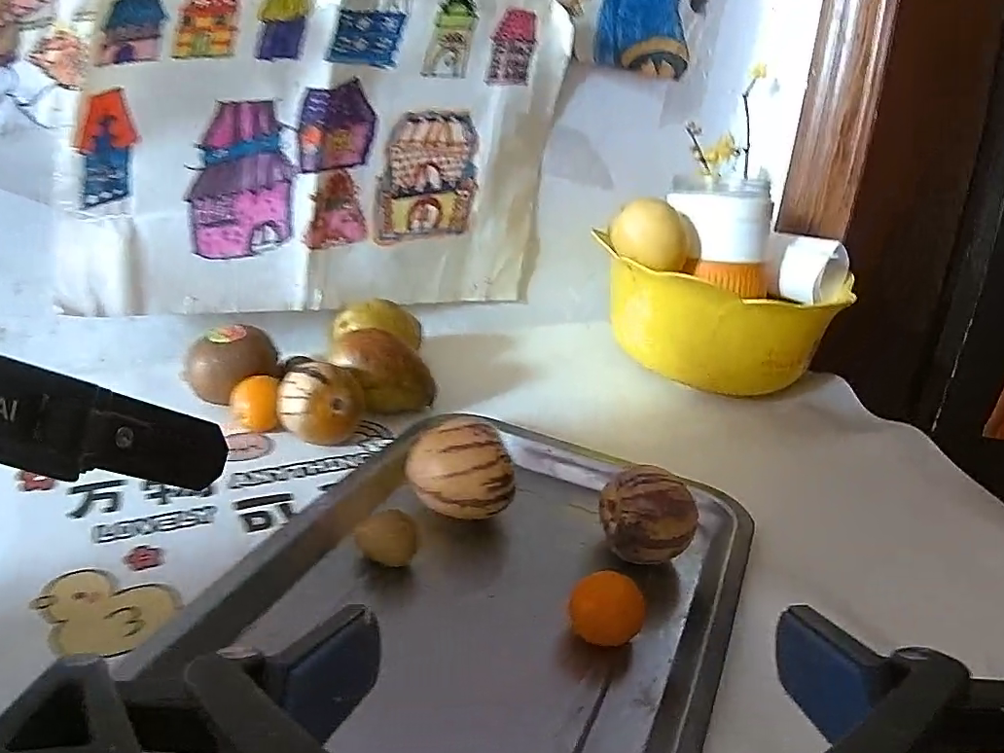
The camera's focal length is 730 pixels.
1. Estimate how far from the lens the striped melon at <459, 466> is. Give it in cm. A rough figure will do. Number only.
35
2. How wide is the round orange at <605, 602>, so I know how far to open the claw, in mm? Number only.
33
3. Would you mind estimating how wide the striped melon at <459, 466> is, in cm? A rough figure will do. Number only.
5
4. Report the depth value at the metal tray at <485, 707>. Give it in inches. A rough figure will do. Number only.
11
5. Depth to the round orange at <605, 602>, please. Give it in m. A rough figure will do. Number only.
0.30
